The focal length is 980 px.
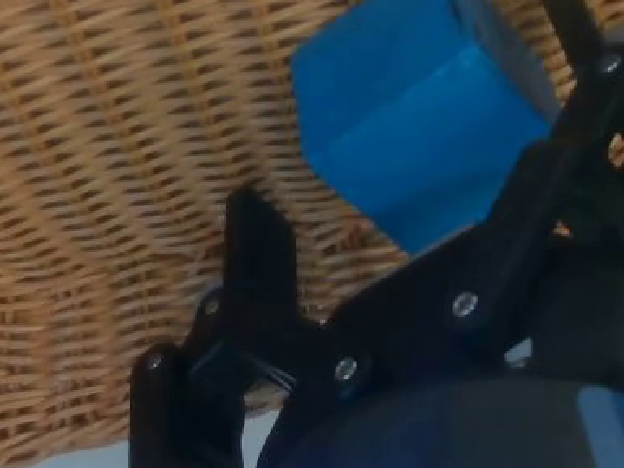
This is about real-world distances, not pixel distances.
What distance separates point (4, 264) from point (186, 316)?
0.06 metres

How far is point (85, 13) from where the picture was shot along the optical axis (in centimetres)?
26.5

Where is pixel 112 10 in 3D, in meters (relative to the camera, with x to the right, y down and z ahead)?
(-0.053, -0.060, 0.264)

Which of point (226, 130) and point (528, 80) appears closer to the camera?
point (528, 80)

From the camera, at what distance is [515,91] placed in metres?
0.22

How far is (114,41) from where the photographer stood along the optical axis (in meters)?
0.27

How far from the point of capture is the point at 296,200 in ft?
1.02

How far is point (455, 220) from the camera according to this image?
24.6cm

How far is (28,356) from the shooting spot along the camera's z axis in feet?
1.09

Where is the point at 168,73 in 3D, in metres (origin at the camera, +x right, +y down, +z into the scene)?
(-0.040, -0.045, 0.277)

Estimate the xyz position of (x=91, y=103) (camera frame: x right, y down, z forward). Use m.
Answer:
(-0.063, -0.037, 0.282)

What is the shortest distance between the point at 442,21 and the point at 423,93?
1.8cm

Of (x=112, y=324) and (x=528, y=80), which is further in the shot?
(x=112, y=324)

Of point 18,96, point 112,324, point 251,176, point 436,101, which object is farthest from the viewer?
point 112,324

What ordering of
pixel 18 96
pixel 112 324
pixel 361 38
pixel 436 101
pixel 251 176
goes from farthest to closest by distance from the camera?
1. pixel 112 324
2. pixel 251 176
3. pixel 18 96
4. pixel 361 38
5. pixel 436 101

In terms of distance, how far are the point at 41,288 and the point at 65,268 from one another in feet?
0.04

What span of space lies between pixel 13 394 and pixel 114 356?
0.121 feet

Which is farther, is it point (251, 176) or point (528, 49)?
point (251, 176)

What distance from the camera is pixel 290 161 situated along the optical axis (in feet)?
0.98

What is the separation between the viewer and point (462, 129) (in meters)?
0.23

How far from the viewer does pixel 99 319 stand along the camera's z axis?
33.0cm

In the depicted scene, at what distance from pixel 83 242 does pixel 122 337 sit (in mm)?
34

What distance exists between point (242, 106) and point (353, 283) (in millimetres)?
67
